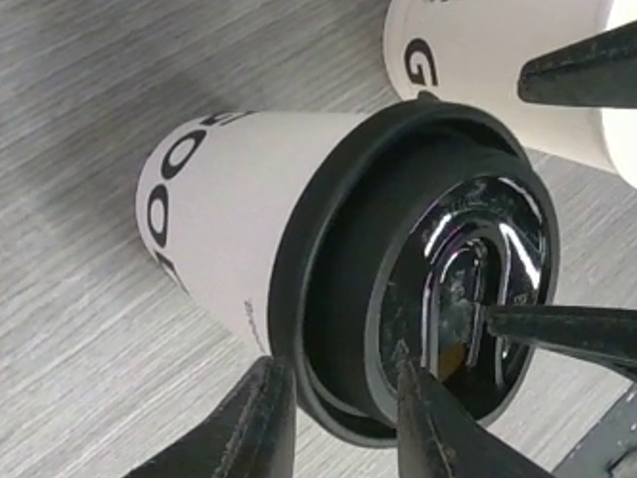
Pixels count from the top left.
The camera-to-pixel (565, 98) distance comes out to 7.1 in.
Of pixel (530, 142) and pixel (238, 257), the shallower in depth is pixel (238, 257).
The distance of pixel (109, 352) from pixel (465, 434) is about 7.3 in.
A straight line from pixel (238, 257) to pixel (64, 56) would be 3.8 in long.
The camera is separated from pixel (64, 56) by 9.0 in.
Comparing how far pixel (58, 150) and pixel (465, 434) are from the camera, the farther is pixel (58, 150).
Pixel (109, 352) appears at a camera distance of 10.3 in.
